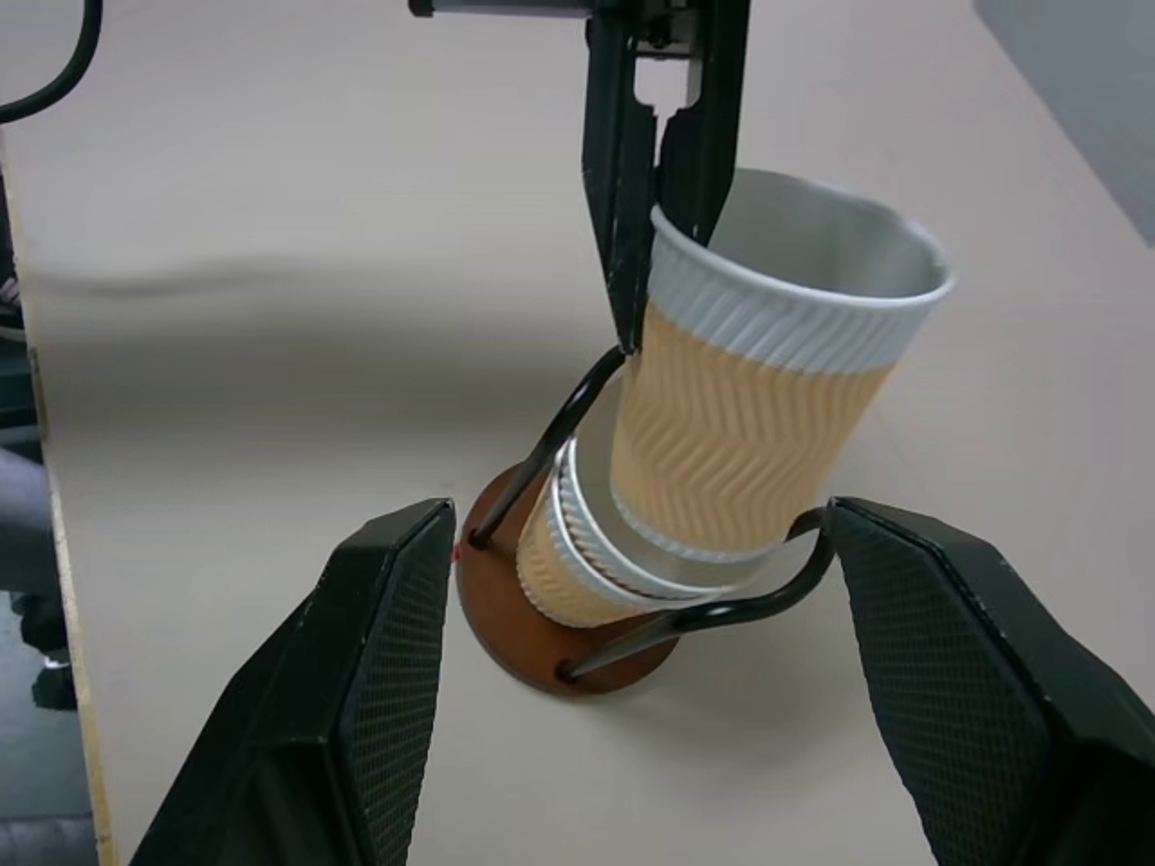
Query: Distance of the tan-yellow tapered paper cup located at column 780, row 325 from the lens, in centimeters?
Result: 14.2 cm
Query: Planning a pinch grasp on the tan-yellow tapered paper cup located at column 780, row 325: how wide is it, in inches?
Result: 2.2 in
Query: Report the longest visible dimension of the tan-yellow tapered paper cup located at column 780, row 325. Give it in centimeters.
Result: 10.2 cm
